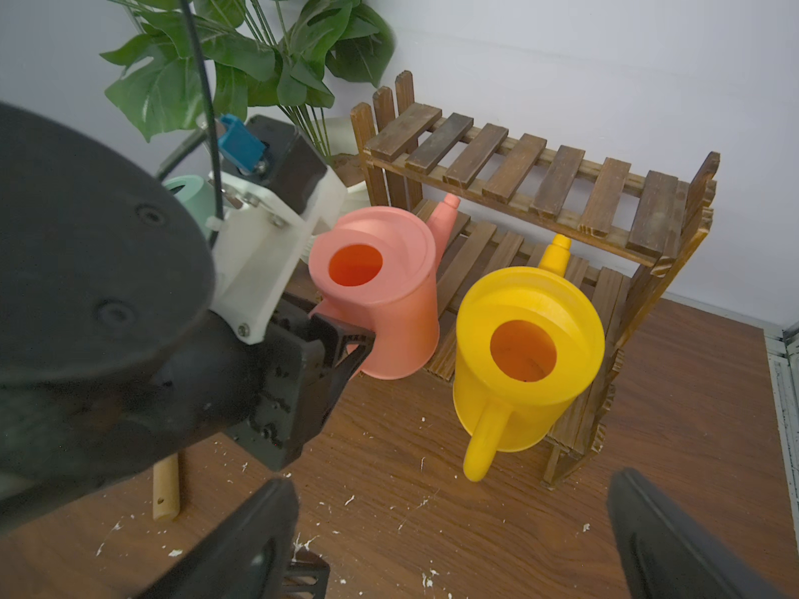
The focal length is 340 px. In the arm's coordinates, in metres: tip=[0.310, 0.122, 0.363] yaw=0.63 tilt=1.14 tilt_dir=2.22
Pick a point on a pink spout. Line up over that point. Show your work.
Pink spout: at (440, 223)
Going straight down, the gripper lands at: (460, 566)
Gap right in the picture ≈ -0.008 m
Gap up in the picture ≈ 0.229 m
Picture right, in the arm's axes = (cos(yaw), sin(yaw)) = (cos(0.63), sin(0.63)) = (0.808, 0.589)
Picture up, in the arm's axes = (-sin(yaw), cos(yaw)) = (-0.589, 0.808)
Move = gap right · picture right + gap up · picture up = -0.008 · (0.808, 0.589) + 0.229 · (-0.589, 0.808) = (-0.141, 0.180) m
Goal = tip + move = (0.310, 0.122) + (-0.141, 0.180) = (0.169, 0.302) m
Length of the move = √((-0.141)² + 0.180²) = 0.229 m
Lined up before moving (within 0.02 m)? 0.229 ≥ 0.02, so no
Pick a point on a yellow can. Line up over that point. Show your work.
Yellow can: at (530, 338)
Going straight down, the gripper lands at: (460, 566)
Gap right in the picture ≈ 0.054 m
Gap up in the picture ≈ 0.104 m
Picture right, in the arm's axes = (cos(yaw), sin(yaw)) = (cos(0.63), sin(0.63)) = (0.808, 0.589)
Picture up, in the arm's axes = (-sin(yaw), cos(yaw)) = (-0.589, 0.808)
Move = gap right · picture right + gap up · picture up = 0.054 · (0.808, 0.589) + 0.104 · (-0.589, 0.808) = (-0.018, 0.116) m
Goal = tip + move = (0.310, 0.122) + (-0.018, 0.116) = (0.292, 0.238) m
Length of the move = √((-0.018)² + 0.116²) = 0.117 m
Lined up before moving (within 0.02 m)? 0.117 ≥ 0.02, so no
